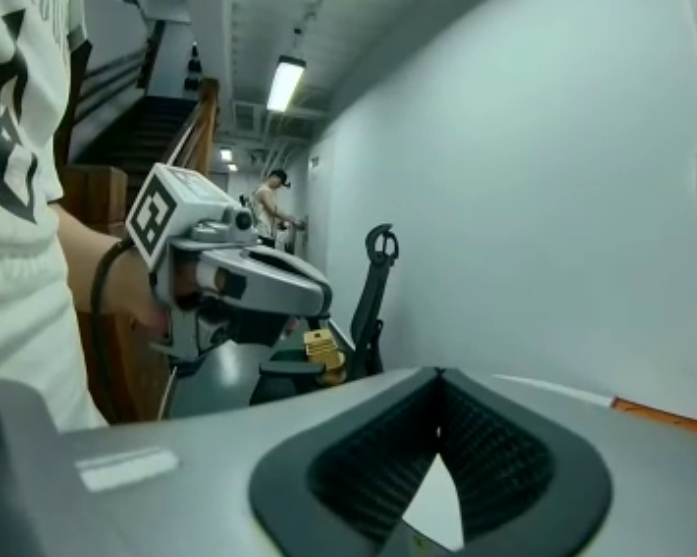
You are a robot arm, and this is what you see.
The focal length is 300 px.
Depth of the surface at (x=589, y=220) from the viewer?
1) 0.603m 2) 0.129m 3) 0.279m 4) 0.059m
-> 1
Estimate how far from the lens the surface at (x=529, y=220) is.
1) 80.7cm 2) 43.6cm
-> 1
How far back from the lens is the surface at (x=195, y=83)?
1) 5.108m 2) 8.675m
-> 1
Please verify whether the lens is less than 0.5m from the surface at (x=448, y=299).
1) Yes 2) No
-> 2
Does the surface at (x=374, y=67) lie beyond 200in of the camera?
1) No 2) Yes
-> 1
